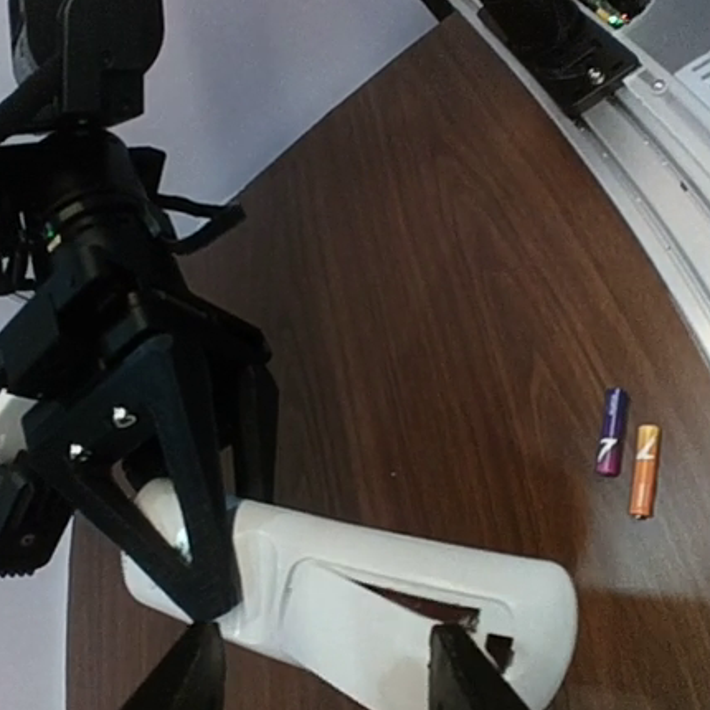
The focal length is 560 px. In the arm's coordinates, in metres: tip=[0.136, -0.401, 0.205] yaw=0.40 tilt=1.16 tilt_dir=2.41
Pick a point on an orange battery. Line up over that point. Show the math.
Orange battery: at (648, 438)
Going straight down, the gripper lands at: (617, 634)
Offset right in the image ≈ 0.033 m
Offset up in the image ≈ 0.088 m
Image right, in the arm's axes = (cos(yaw), sin(yaw)) = (cos(0.40), sin(0.40)) = (0.921, 0.389)
Image up, in the arm's axes = (-sin(yaw), cos(yaw)) = (-0.389, 0.921)
Move = offset right × image right + offset up × image up = 0.033 × (0.921, 0.389) + 0.088 × (-0.389, 0.921) = (-0.004, 0.094) m
Goal = tip + move = (0.136, -0.401) + (-0.004, 0.094) = (0.132, -0.307) m
Distance to move = √((-0.004)² + 0.094²) = 0.094 m
Lined up to begin with (within 0.02 m)? 0.094 ≥ 0.02, so no
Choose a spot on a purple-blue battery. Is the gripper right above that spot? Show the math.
Purple-blue battery: at (615, 416)
Going straight down, the gripper lands at: (617, 634)
Offset right in the image ≈ 0.020 m
Offset up in the image ≈ 0.103 m
Image right, in the arm's axes = (cos(yaw), sin(yaw)) = (cos(0.40), sin(0.40)) = (0.921, 0.389)
Image up, in the arm's axes = (-sin(yaw), cos(yaw)) = (-0.389, 0.921)
Move = offset right × image right + offset up × image up = 0.020 × (0.921, 0.389) + 0.103 × (-0.389, 0.921) = (-0.022, 0.103) m
Goal = tip + move = (0.136, -0.401) + (-0.022, 0.103) = (0.114, -0.298) m
Distance to move = √((-0.022)² + 0.103²) = 0.105 m
Lined up (within 0.02 m)? 0.105 ≥ 0.02, so no
